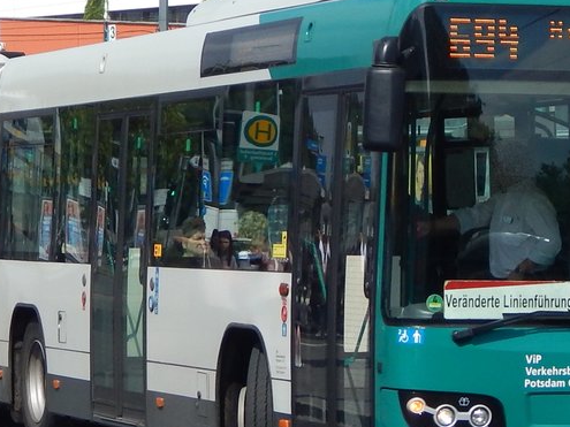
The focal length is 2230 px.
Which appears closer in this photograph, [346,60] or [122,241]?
[346,60]

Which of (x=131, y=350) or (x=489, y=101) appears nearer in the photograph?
(x=489, y=101)

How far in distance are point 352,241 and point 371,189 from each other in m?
0.35

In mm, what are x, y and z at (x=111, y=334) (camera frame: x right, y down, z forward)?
(-1189, 827, 15202)

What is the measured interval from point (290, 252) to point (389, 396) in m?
1.50

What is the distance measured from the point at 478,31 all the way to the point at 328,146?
119cm

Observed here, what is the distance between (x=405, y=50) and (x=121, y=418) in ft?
15.0

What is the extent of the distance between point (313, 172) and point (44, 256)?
456 cm

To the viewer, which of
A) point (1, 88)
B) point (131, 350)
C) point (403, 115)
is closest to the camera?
point (403, 115)

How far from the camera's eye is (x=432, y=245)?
11.4 metres

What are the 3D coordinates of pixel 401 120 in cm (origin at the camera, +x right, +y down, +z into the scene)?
(58, -46, 1110)

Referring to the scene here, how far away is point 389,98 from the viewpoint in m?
11.0

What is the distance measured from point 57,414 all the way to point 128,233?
2047 mm

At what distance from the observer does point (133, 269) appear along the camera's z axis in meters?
14.8

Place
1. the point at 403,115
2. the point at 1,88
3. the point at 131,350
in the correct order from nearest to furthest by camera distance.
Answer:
the point at 403,115 < the point at 131,350 < the point at 1,88

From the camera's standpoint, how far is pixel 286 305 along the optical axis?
496 inches

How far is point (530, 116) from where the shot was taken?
11.5m

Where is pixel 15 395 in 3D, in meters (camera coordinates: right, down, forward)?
(-2.09, 1.41, 17.23)

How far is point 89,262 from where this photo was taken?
15.6m

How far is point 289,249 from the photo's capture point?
12613 millimetres

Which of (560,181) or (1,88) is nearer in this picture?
(560,181)

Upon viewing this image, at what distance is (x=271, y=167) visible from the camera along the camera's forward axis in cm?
1294

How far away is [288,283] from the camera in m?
12.6
